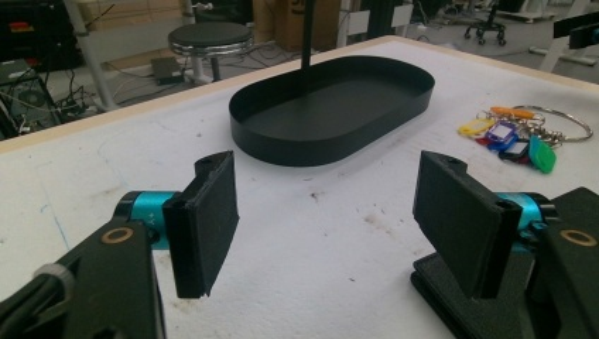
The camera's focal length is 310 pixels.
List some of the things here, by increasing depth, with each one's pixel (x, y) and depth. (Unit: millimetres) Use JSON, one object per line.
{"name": "black oval tray", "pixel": [324, 113], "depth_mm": 383}
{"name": "black round stool", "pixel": [212, 41], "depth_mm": 1059}
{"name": "cardboard box", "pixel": [290, 14], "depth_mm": 2414}
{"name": "black office chair", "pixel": [482, 27], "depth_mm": 3125}

